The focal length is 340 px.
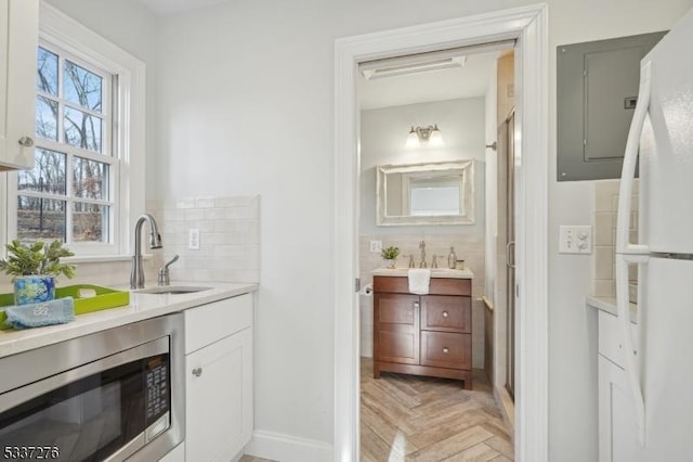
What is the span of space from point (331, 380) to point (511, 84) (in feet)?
7.44

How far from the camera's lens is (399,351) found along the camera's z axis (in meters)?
2.84

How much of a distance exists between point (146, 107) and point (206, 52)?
486 mm

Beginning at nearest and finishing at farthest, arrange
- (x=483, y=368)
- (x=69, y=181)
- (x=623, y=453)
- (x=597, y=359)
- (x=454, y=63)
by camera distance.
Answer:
(x=623, y=453)
(x=597, y=359)
(x=69, y=181)
(x=454, y=63)
(x=483, y=368)

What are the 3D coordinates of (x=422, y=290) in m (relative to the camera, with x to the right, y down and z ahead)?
(0.61, 0.47, 2.72)

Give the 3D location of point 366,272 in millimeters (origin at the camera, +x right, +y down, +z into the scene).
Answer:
(199, 414, 3398)

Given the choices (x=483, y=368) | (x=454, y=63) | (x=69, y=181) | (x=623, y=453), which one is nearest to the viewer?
(x=623, y=453)

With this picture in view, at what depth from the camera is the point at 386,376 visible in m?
2.93

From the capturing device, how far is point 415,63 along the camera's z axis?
1758mm

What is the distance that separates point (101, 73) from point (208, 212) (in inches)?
37.4

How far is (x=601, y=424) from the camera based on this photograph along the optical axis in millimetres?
1318

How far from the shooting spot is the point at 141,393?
1195 millimetres

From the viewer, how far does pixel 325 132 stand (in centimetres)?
176

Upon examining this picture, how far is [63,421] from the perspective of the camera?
95 cm

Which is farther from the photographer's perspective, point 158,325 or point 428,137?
point 428,137

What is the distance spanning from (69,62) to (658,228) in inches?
98.0

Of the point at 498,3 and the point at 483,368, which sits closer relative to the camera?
the point at 498,3

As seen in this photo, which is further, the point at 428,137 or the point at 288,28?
the point at 428,137

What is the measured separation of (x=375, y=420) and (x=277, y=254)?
4.26 ft

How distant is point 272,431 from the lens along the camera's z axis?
5.90 ft

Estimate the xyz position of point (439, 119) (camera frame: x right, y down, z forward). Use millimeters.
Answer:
(898, -1077, 3318)

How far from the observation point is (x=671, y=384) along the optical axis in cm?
75

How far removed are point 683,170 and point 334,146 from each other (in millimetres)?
1302
